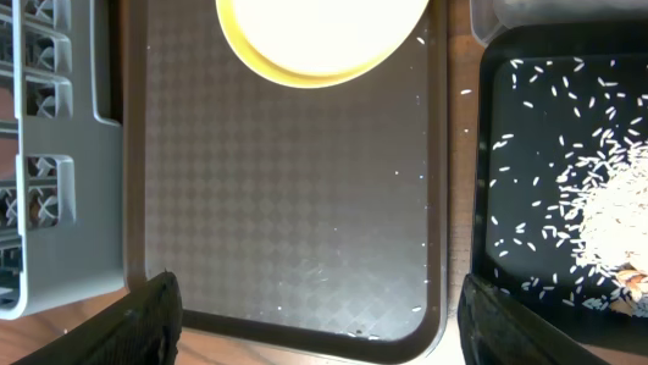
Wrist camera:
> Is the yellow plate at column 298, row 79 at a distance of less than 19 cm from the tips of the gripper fingers? True or false?
false
